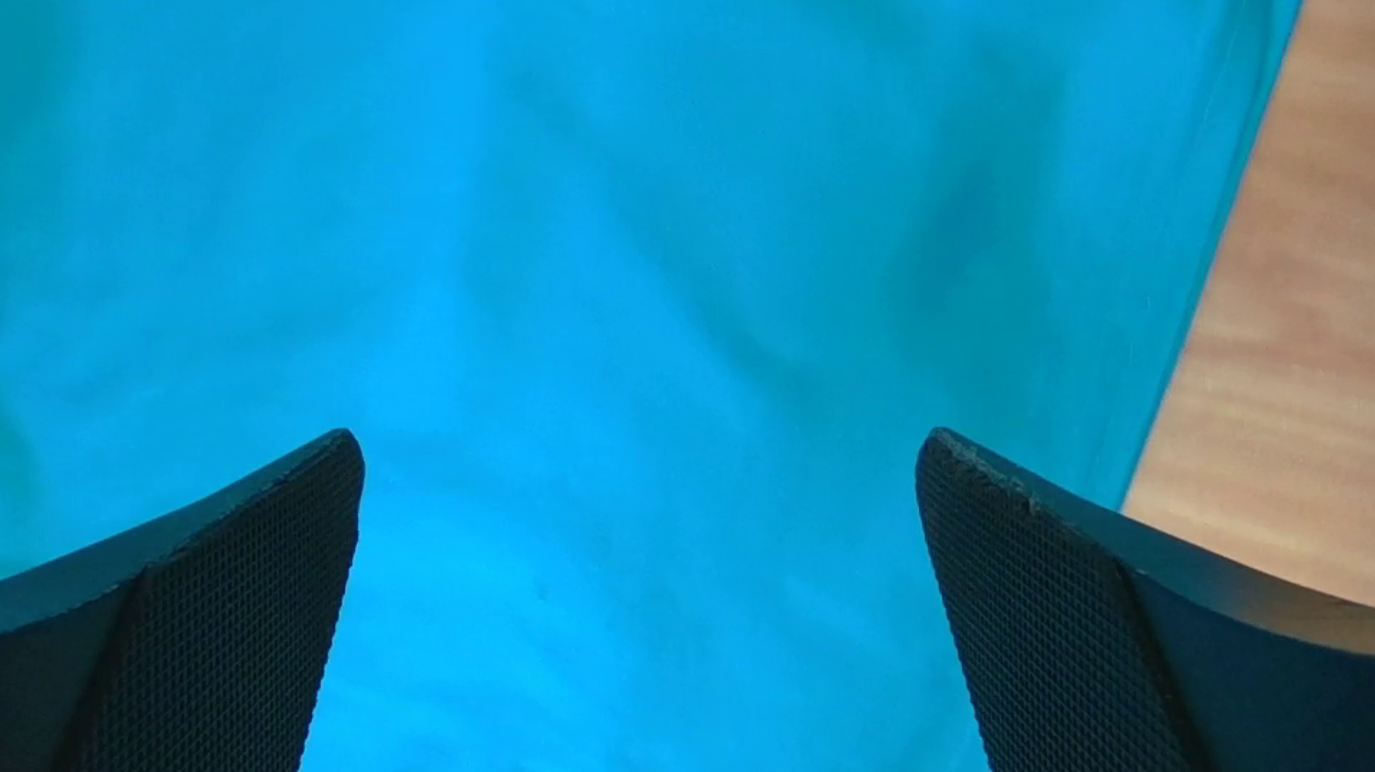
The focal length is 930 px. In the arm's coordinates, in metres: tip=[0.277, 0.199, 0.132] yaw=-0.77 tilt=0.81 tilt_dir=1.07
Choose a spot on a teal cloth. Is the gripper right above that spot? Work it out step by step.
Teal cloth: at (637, 157)
Going straight down, the gripper lands at: (762, 348)
Gap right in the picture ≈ -0.036 m
Gap up in the picture ≈ 0.054 m
Picture right, in the arm's axes = (cos(yaw), sin(yaw)) = (cos(-0.77), sin(-0.77)) = (0.718, -0.696)
Picture up, in the arm's axes = (-sin(yaw), cos(yaw)) = (0.696, 0.718)
Move = gap right × picture right + gap up × picture up = -0.036 × (0.718, -0.696) + 0.054 × (0.696, 0.718) = (0.012, 0.064) m
Goal = tip + move = (0.277, 0.199) + (0.012, 0.064) = (0.289, 0.263) m
Length of the move = √(0.012² + 0.064²) = 0.065 m
Lined up (within 0.02 m)? 0.065 ≥ 0.02, so no
